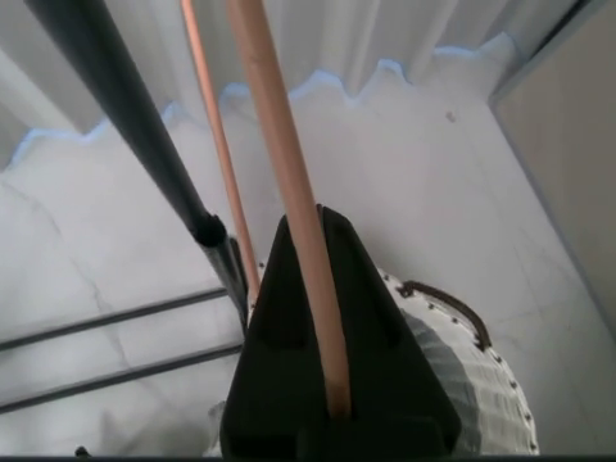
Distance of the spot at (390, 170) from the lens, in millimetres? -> 1186 mm
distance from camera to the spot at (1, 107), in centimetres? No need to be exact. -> 95 cm
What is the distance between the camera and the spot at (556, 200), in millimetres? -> 1165 mm
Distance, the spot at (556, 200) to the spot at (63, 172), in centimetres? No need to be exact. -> 135 cm
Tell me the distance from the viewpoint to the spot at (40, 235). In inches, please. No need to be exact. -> 41 in
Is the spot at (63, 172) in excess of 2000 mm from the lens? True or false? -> false
